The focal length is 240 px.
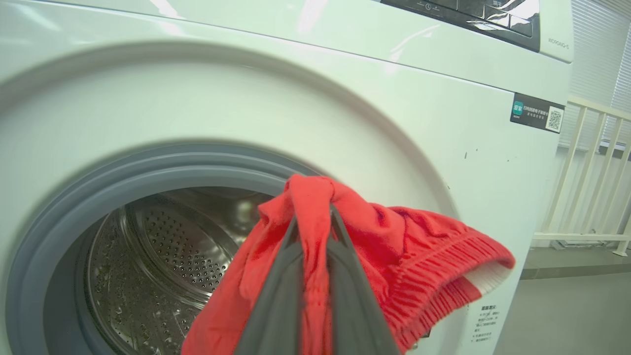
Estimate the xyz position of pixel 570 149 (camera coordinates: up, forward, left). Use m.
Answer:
(0.204, 1.155, -1.277)

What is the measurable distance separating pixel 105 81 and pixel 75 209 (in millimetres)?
88

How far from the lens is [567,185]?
122.4cm

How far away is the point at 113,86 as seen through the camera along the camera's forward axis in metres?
0.139

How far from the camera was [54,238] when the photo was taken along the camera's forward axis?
0.160 meters

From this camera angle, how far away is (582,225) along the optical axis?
1.312 meters

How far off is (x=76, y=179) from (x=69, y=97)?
0.051 metres

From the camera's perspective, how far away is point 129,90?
0.140 meters

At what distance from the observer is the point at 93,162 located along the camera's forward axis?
149 mm

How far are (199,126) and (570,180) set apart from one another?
5.827 feet

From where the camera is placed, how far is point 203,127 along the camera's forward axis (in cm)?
15.4

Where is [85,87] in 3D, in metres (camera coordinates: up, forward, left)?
(0.062, 0.138, 0.138)

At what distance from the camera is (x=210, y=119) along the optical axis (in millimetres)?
155

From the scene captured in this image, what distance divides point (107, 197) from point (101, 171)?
0.017m
